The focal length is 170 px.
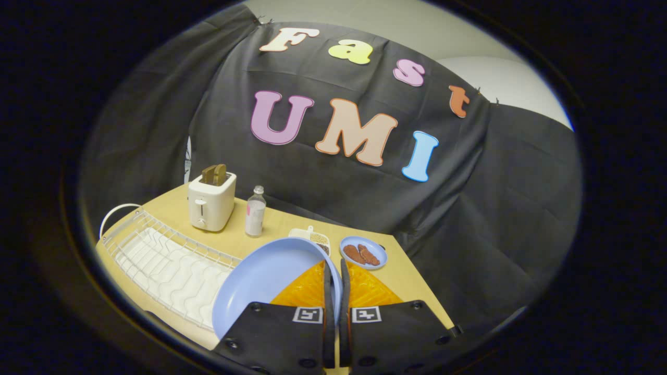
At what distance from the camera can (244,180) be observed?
2.667ft

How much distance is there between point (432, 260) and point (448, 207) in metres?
0.403

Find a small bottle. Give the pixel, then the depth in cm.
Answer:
(255,212), 48.2 cm

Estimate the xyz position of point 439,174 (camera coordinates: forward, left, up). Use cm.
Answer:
(82.3, -57.1, 12.6)

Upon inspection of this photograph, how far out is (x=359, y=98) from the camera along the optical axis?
71.4cm

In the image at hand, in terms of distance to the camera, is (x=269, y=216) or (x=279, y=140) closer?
(x=269, y=216)

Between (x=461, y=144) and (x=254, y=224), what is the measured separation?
1147mm

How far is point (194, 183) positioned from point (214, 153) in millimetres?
449

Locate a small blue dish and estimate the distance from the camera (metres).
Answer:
(363, 252), 0.601 metres

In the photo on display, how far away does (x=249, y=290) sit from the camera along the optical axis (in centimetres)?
16.7

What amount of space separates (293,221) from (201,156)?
0.702 m

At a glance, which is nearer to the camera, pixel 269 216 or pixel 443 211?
pixel 269 216

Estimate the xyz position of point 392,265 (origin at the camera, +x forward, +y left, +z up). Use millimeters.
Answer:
(575, -213, -313)

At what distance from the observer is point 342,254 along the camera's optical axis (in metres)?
0.570

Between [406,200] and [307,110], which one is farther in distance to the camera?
[406,200]

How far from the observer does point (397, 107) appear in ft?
2.413

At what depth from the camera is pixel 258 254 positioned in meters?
0.203

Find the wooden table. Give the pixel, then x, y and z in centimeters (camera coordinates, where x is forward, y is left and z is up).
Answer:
(411,283), at (48.7, -26.5, -36.5)

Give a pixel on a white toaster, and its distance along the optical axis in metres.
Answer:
(211, 201), 0.407 metres

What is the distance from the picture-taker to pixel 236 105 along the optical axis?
0.657m

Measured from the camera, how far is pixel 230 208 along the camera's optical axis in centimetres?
54.5

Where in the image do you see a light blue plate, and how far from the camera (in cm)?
(263, 278), 18.1 cm

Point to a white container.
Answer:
(312, 237)
